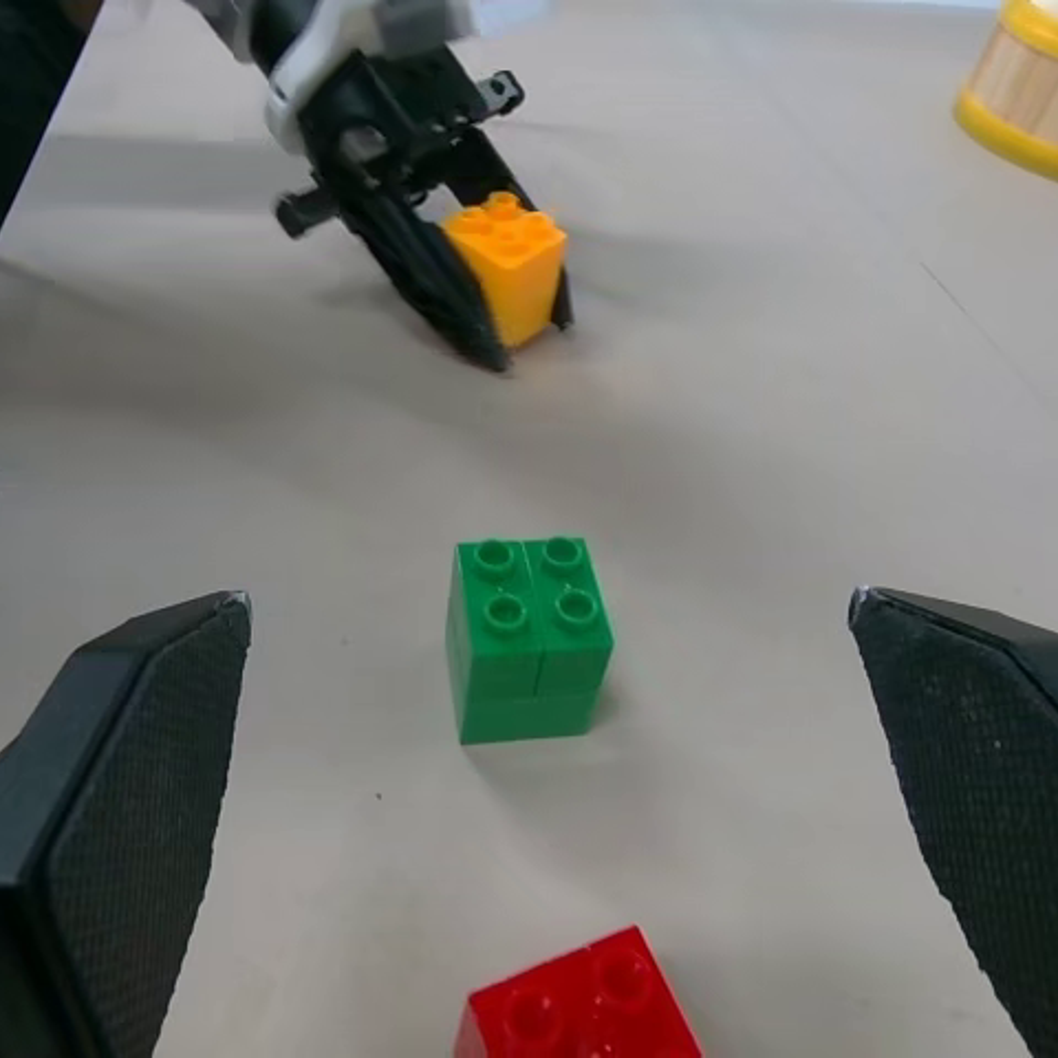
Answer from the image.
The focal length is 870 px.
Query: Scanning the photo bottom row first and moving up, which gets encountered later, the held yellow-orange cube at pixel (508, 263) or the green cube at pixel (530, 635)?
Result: The held yellow-orange cube.
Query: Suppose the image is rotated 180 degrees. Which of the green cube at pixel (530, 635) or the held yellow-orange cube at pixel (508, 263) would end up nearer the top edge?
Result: The green cube.
